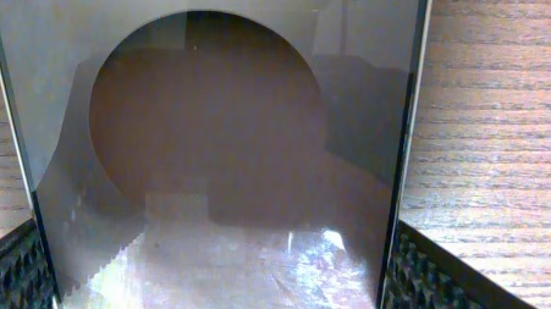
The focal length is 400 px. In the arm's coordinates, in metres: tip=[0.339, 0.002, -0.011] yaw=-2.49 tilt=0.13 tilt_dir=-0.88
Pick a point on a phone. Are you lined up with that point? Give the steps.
Phone: pixel (208, 7)
Going straight down, the gripper lands at: (222, 242)
Gap right in the picture ≈ -0.003 m
Gap up in the picture ≈ 0.056 m
Picture right, in the arm's axes = (cos(yaw), sin(yaw)) = (cos(-2.49), sin(-2.49)) = (-0.795, -0.606)
Picture up, in the arm's axes = (-sin(yaw), cos(yaw)) = (0.606, -0.795)
Move = gap right × picture right + gap up × picture up = -0.003 × (-0.795, -0.606) + 0.056 × (0.606, -0.795) = (0.036, -0.043) m
Target = tip + move = (0.339, 0.002) + (0.036, -0.043) = (0.375, -0.041) m
Distance to move = √(0.036² + (-0.043)²) = 0.056 m
Lined up (within 0.02 m)? 0.056 ≥ 0.02, so no
